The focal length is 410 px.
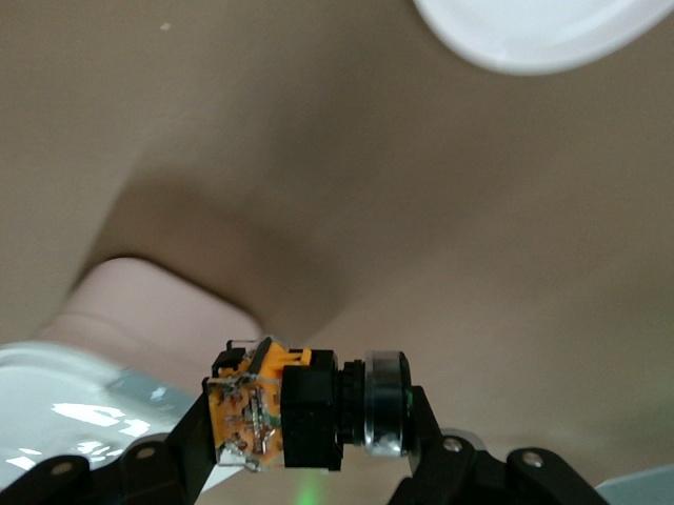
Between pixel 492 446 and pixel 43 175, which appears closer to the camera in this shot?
pixel 43 175

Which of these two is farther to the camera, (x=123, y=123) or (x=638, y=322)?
(x=638, y=322)

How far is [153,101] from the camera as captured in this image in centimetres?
31.5

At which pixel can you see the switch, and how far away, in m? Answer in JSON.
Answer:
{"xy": [306, 409], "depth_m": 0.131}

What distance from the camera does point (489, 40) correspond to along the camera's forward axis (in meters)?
0.264

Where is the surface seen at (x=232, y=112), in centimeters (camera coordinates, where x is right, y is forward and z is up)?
(-8.4, 31.7, 11.1)

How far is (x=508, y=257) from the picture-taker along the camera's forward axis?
0.394 m

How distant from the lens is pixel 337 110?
0.311 metres

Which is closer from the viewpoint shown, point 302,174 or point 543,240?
point 302,174

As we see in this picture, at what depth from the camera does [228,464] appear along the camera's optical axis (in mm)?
138

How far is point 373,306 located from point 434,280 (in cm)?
7.5

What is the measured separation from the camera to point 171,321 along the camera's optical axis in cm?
38.5

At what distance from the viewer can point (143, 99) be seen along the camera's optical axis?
315 mm

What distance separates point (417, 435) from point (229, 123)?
27.9 cm

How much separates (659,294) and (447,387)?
0.267 m

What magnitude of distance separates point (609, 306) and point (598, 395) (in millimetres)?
182

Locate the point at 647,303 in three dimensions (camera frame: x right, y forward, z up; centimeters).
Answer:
(32.2, 42.2, -5.2)

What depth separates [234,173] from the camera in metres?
0.353
